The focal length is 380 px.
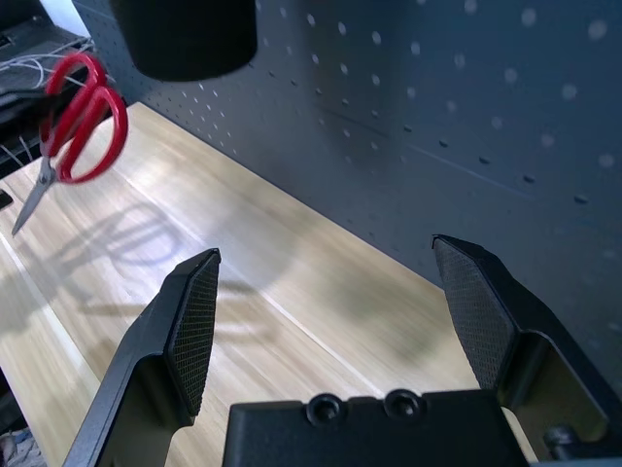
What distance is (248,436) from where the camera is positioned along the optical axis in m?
0.060

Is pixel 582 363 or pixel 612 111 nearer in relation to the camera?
pixel 582 363

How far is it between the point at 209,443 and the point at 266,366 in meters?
0.064

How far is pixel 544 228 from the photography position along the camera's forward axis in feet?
0.644

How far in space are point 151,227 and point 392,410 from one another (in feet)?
1.166

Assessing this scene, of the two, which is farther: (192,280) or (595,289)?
(595,289)

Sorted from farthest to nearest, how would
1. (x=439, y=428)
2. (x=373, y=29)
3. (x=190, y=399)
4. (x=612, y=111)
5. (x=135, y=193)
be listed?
(x=135, y=193) → (x=373, y=29) → (x=612, y=111) → (x=190, y=399) → (x=439, y=428)

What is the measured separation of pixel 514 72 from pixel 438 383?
0.687 feet

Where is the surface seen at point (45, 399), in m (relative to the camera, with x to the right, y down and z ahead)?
(-0.195, 0.124, 0.283)

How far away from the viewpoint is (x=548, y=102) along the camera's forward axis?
0.154m

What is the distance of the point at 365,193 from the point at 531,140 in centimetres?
13.0

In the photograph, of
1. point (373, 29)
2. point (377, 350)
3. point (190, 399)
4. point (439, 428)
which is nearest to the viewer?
point (439, 428)

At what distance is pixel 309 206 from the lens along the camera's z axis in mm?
365

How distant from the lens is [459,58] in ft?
0.550

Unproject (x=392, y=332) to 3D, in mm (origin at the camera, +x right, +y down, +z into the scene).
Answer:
(67, 77, 295)

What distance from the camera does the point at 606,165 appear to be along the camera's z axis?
15.5 cm

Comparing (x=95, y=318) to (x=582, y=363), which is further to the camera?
(x=95, y=318)

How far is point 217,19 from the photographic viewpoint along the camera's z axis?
0.475 feet

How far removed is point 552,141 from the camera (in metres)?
0.164

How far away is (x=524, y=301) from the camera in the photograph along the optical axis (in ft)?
0.282

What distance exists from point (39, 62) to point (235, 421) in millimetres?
839

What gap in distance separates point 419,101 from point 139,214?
0.981 ft

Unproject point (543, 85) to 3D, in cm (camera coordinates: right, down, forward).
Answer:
(9.6, -5.9, 15.1)
